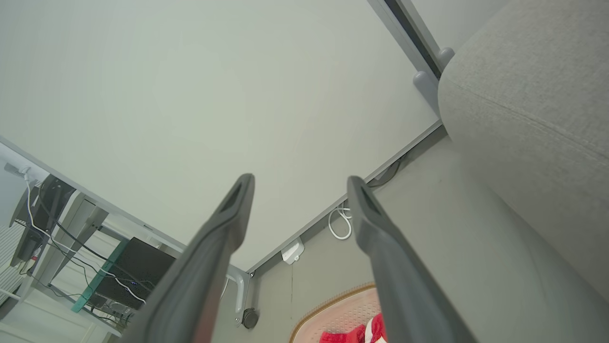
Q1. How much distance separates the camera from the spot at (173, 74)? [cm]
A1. 57.9

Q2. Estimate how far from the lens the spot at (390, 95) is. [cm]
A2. 63.7

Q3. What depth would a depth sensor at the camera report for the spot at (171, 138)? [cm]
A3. 66.3

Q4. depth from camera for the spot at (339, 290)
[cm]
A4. 66.9

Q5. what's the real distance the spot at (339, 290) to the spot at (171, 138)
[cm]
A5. 65.4

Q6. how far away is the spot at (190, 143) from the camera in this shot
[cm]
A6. 67.3

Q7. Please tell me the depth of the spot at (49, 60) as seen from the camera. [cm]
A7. 54.2

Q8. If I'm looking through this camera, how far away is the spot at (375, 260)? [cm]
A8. 7.6

